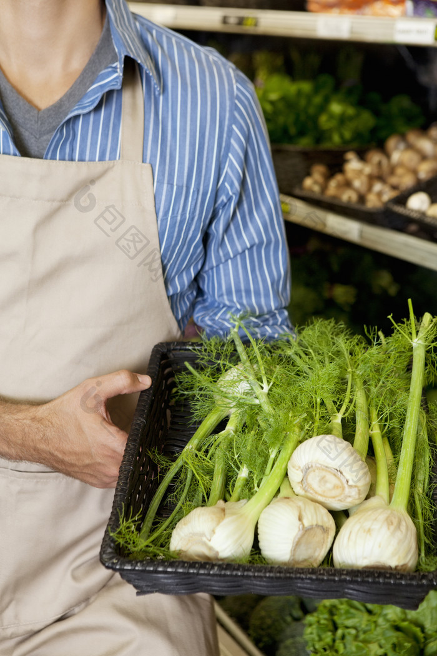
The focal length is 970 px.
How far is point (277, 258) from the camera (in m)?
1.361
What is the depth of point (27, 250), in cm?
119.7
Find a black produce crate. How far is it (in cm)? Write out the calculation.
Location: (333, 160)
Edge pixels: (272, 148), (397, 228)
Span in the image = √((397 - 272)² + (228 - 148)²) = 148 px
True span ≈ 30.3 cm
Depth = focal length × true span / span in the image = 970 × 30.3 / 148 = 198.6 cm
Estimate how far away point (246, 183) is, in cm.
132.3
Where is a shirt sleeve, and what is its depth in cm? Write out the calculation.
Location: (246, 235)
Edge pixels: (248, 81), (252, 333)
Span in the image = √((252 - 248)² + (333 - 81)²) = 252 px
True span ≈ 34.8 cm
Depth = focal length × true span / span in the image = 970 × 34.8 / 252 = 134.0 cm
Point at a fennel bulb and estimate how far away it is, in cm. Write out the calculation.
Location: (228, 519)
Edge pixels: (185, 558), (296, 440)
Span in the image = √((296 - 185)² + (558 - 440)²) = 162 px
True span ≈ 16.6 cm
Depth = focal length × true span / span in the image = 970 × 16.6 / 162 = 99.4 cm
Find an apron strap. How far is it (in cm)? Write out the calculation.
Location: (132, 114)
Edge pixels: (132, 60), (133, 160)
Span in the image = √((133 - 132)² + (160 - 60)²) = 100 px
True span ≈ 12.9 cm
Depth = focal length × true span / span in the image = 970 × 12.9 / 100 = 125.1 cm
